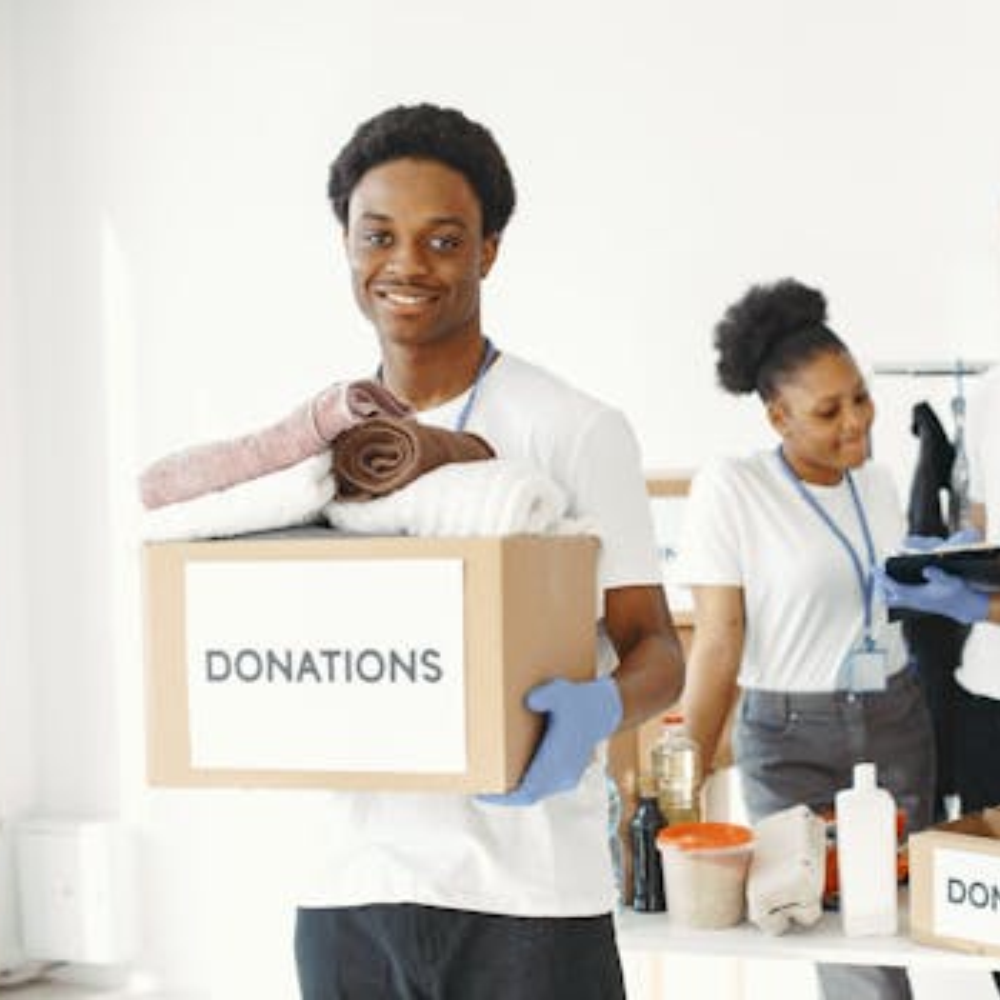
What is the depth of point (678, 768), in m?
2.396
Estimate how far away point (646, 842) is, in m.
2.332
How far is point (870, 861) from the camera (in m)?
2.205
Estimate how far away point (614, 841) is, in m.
2.377
